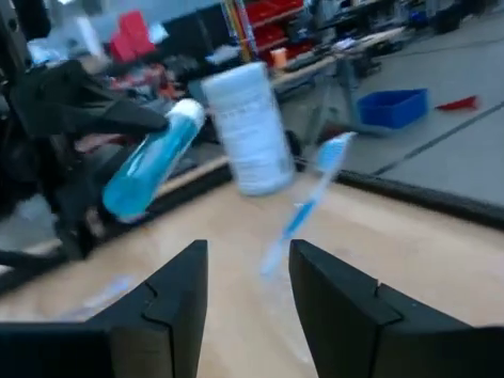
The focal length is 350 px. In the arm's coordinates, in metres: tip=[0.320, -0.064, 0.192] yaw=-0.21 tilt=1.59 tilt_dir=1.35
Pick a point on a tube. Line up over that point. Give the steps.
Tube: at (151, 160)
Where the gripper would land: below the image
Error right in the image ≈ -0.034 m
Error up in the image ≈ 0.069 m
Image right, in the arm's axes = (cos(yaw), sin(yaw)) = (cos(-0.21), sin(-0.21)) = (0.978, -0.208)
Image up, in the arm's axes = (-sin(yaw), cos(yaw)) = (0.208, 0.978)
Move = error right * image right + error up * image up = -0.034 * (0.978, -0.208) + 0.069 * (0.208, 0.978) = (-0.019, 0.075) m
New position = tip + move = (0.320, -0.064) + (-0.019, 0.075) = (0.301, 0.011) m
Length of the move = sqrt((-0.019)^2 + 0.075^2) = 0.077 m
Lined up before moving (within 0.02 m)? 0.077 >= 0.02, so no
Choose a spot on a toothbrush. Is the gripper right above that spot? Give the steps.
Toothbrush: at (312, 200)
Where the gripper would land: below the image
Error right in the image ≈ 0.052 m
Error up in the image ≈ 0.202 m
Image right, in the arm's axes = (cos(yaw), sin(yaw)) = (cos(-0.21), sin(-0.21)) = (0.978, -0.208)
Image up, in the arm's axes = (-sin(yaw), cos(yaw)) = (0.208, 0.978)
Move = error right * image right + error up * image up = 0.052 * (0.978, -0.208) + 0.202 * (0.208, 0.978) = (0.093, 0.187) m
New position = tip + move = (0.320, -0.064) + (0.093, 0.187) = (0.413, 0.123) m
Length of the move = sqrt(0.093^2 + 0.187^2) = 0.209 m
Lined up (within 0.02 m)? 0.209 >= 0.02, so no
